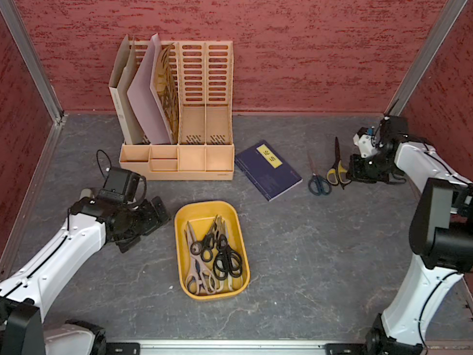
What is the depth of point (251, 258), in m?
0.91
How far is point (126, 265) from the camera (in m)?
0.89
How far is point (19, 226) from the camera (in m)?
1.01
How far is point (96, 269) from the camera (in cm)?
88.9
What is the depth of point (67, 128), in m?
1.20
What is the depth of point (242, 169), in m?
1.08
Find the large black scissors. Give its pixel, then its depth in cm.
(227, 262), 85.7 cm
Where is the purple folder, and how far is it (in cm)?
(141, 95), 95.7 cm
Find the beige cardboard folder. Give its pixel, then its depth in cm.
(125, 113), 92.9 cm
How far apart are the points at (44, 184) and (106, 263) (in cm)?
34.5
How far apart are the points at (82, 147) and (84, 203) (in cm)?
56.5
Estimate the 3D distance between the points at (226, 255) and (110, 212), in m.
0.38
